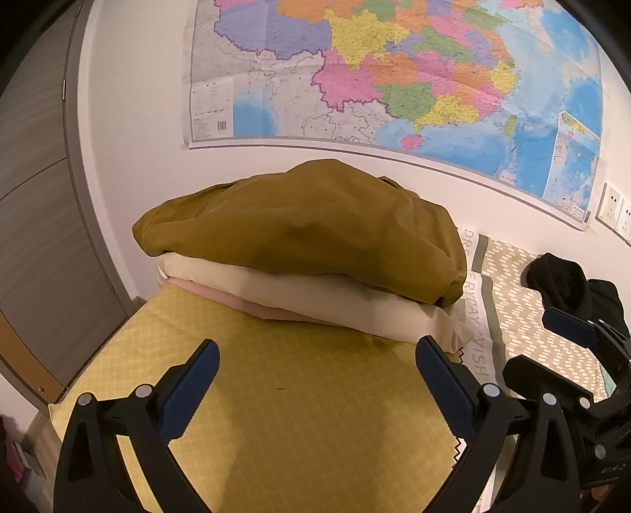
1. Let me know the depth of the spot at pixel column 128, row 296. Report lengths in inches. Roughly is fine.
40
2. what is distance of the yellow diamond-patterned bedspread at column 276, row 414 to the camera
Report lengths in inches. Roughly is fine.
7
3. Which one is deeper in the image, the large coloured map at column 394, row 71 or the olive-brown garment at column 308, row 229?
large coloured map
4. Distance of the spot at pixel column 223, row 296 from the lens (inches)? Roughly is fine.
11
5. How much distance separates the camera from the spot at pixel column 365, row 468 (inches)? Roughly is fine.
6
6. How far from the camera would you say the spot at pixel column 476, row 144 is (inches)? Roughly is fine.
12
